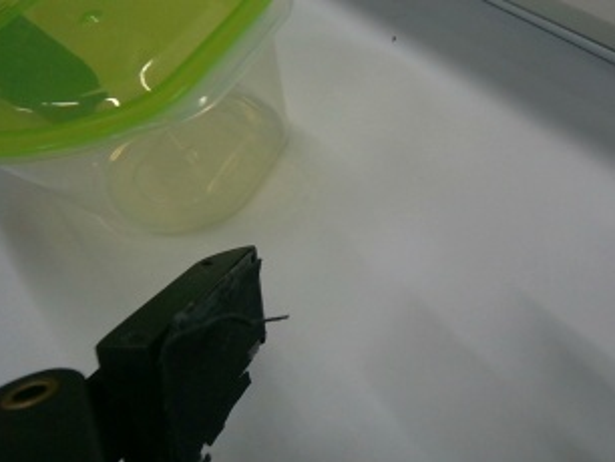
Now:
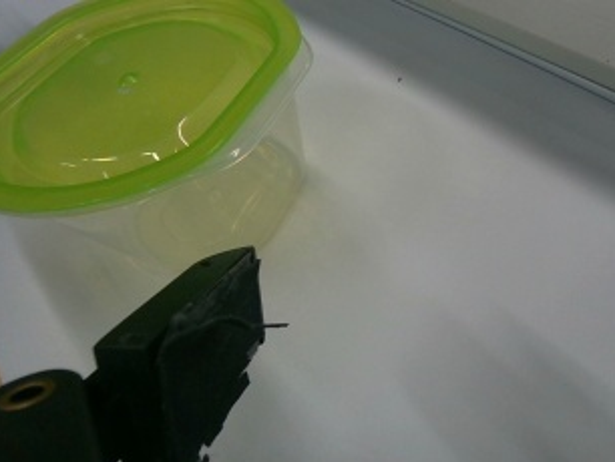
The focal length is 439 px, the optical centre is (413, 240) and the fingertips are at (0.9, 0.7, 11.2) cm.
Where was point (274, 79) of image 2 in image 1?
[248, 24]
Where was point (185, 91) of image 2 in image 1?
[150, 34]
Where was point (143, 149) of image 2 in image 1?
[103, 95]
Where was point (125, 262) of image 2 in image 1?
[94, 221]
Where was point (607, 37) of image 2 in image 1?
out of view
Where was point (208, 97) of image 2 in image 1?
[175, 40]
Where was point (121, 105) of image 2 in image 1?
[80, 46]
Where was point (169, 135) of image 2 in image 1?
[131, 80]
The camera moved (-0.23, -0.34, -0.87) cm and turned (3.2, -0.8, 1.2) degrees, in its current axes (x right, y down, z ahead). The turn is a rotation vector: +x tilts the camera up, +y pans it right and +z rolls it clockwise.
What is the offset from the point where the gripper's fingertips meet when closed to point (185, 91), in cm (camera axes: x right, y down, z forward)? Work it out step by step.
Match in image 1: (150, 34)
Lens distortion: small
Without the rotation = (150, 34) rotated by (-3.2, 0.8, -1.2) degrees = (160, 70)
Disparity in x = 160 - 185 = -25 px
Pixels from centre = 160 - 413 = -253 px
Depth = (focal length * move right - pixels from centre * move ahead) / disparity = (439 * (-0.23) - (-253) * (-0.87)) / (-25) = (-100.97 - 220.11) / (-25) = -321.08 / (-25) = 12.8 cm
Right of the camera = (x - centre x) * depth / focal length = (185 - 413) * 12.8 / 439 = -6.6 cm
Down from the camera = (y - centre y) * depth / focal length = (91 - 240) * 12.8 / 439 = -4.3 cm
Offset = (right, down, depth) - fingertips = (-6.6, -4.3, 12.8) - (0.9, 0.7, 11.2) = (-7.5, -5.0, 1.6) cm
Would the fingertips close on that exact spot? no
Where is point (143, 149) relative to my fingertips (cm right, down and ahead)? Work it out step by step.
Match in image 1: (103, 95)
Lens distortion: small
Without the rotation = (103, 95) rotated by (-3.2, 0.8, -1.2) degrees = (114, 129)
Disparity in x = 114 - 143 = -29 px
Pixels from centre = 114 - 413 = -299 px
Depth = (focal length * move right - pixels from centre * move ahead) / disparity = (439 * (-0.23) - (-299) * (-0.87)) / (-29) = (-100.97 - 260.13) / (-29) = -361.1 / (-29) = 12.5 cm
Right of the camera = (x - centre x) * depth / focal length = (143 - 413) * 12.5 / 439 = -7.7 cm
Down from the camera = (y - centre y) * depth / focal length = (149 - 240) * 12.5 / 439 = -2.6 cm
Offset = (right, down, depth) - fingertips = (-7.7, -2.6, 12.5) - (0.9, 0.7, 11.2) = (-8.6, -3.3, 1.3) cm
Would the fingertips close on that exact spot? no
